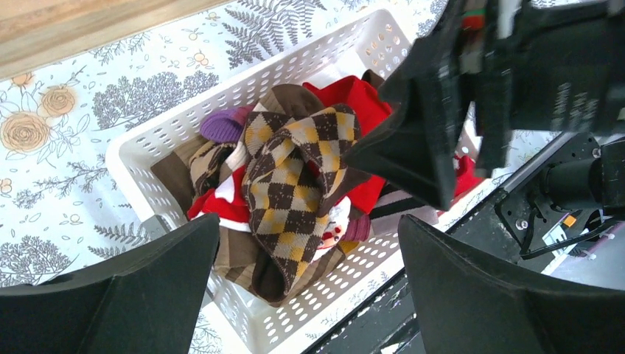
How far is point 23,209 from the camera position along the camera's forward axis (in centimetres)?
28.9

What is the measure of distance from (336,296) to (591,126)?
0.208 m

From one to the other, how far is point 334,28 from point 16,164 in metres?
0.322

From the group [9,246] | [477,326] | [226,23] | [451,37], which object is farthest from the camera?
[226,23]

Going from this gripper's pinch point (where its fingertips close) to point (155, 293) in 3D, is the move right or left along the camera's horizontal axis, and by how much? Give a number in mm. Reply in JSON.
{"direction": "left", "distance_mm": 43}

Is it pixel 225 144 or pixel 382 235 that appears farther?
pixel 382 235

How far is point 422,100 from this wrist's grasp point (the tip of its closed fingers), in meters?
0.072

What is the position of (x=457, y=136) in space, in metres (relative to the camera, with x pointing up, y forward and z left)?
(0.020, 0.142, -0.064)

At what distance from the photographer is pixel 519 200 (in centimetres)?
41.1

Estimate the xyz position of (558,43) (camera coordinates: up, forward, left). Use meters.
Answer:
(0.056, 0.129, -0.100)

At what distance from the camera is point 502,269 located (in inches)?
3.25

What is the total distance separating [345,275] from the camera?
0.983 feet

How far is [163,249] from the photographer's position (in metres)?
0.097

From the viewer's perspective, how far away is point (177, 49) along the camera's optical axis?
1.111 feet

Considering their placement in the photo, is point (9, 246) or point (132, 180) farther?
point (9, 246)

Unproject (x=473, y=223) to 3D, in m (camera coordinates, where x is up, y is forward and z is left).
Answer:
(-0.054, 0.400, -0.202)

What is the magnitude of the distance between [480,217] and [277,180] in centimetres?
29.2

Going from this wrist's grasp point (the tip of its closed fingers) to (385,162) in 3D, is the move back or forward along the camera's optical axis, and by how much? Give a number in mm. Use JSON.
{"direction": "forward", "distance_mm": 49}

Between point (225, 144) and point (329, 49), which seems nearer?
point (225, 144)

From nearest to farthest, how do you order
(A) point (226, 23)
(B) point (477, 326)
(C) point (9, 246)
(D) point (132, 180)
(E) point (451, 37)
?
(B) point (477, 326), (E) point (451, 37), (D) point (132, 180), (C) point (9, 246), (A) point (226, 23)

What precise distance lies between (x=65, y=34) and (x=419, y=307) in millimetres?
360

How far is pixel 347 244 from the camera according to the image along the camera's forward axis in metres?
0.339

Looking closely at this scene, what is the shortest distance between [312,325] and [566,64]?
0.775 feet

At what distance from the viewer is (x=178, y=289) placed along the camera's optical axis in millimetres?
105

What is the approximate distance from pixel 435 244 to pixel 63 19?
34.6 cm

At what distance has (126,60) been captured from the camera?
0.325m

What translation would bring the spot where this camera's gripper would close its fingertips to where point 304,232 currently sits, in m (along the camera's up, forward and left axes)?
(-0.025, 0.116, 0.006)
